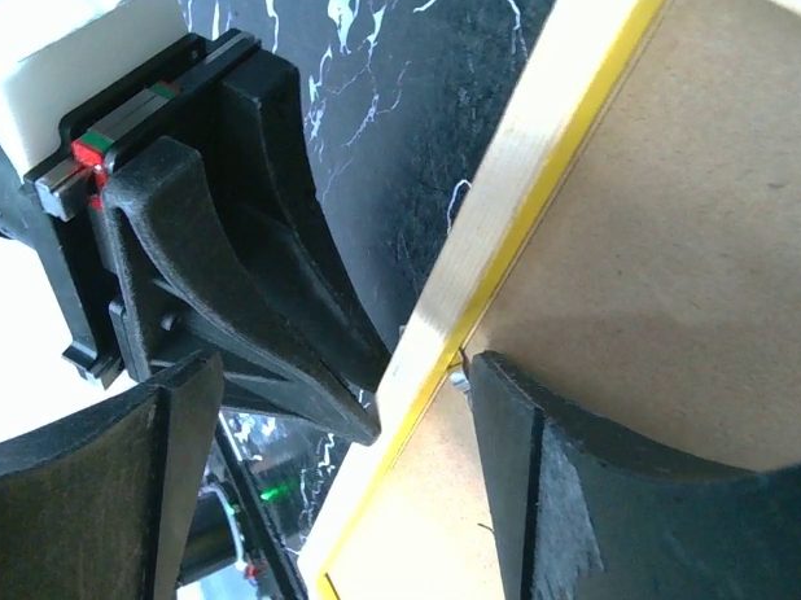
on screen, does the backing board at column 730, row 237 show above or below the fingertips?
The backing board at column 730, row 237 appears above the fingertips in the photo.

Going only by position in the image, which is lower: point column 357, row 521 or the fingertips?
Point column 357, row 521 is lower in the image.

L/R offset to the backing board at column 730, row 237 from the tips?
Approximately 2.7 in to the right.

